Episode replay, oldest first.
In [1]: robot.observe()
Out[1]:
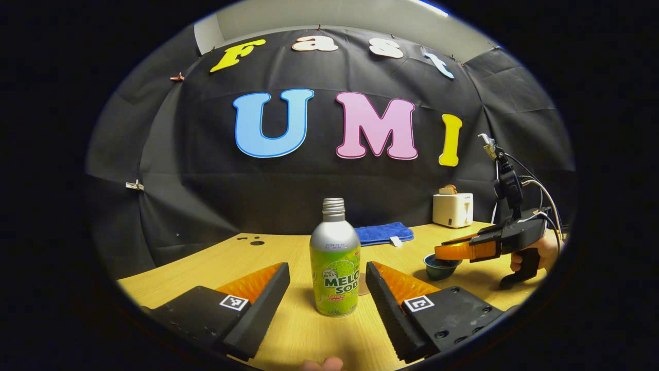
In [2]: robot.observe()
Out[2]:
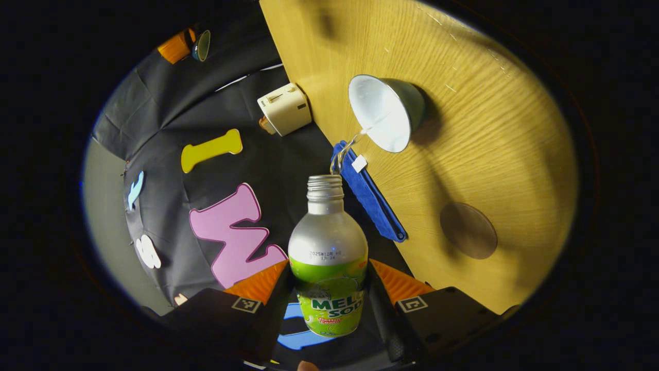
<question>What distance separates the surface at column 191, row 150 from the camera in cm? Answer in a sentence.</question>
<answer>The surface at column 191, row 150 appears at a camera distance of 53.7 cm.</answer>
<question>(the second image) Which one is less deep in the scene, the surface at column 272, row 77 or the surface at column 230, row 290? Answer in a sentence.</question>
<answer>In the depth comparison of the surface at column 272, row 77 and the surface at column 230, row 290, the closer one is the surface at column 230, row 290.</answer>
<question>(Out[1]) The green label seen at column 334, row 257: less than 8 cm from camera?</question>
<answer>No.</answer>
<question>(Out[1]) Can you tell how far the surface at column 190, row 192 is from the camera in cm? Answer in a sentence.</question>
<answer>From the look of it, the surface at column 190, row 192 is 51.8 cm from the camera.</answer>
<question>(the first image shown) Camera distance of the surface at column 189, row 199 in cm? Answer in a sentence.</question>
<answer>Relative to the camera, the surface at column 189, row 199 sits at a depth of 51.3 cm.</answer>
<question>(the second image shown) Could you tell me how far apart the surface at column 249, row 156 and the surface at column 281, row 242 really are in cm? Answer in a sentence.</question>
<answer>The estimated distance from the surface at column 281, row 242 to the surface at column 249, row 156 is 36.3 cm.</answer>
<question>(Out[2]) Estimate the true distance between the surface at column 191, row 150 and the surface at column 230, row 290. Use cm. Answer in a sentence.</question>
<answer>The 3D distance between the surface at column 191, row 150 and the surface at column 230, row 290 comes to 78.0 cm.</answer>
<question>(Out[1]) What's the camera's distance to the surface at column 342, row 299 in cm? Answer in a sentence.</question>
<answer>Relative to the camera, the surface at column 342, row 299 sits at a depth of 15.9 cm.</answer>
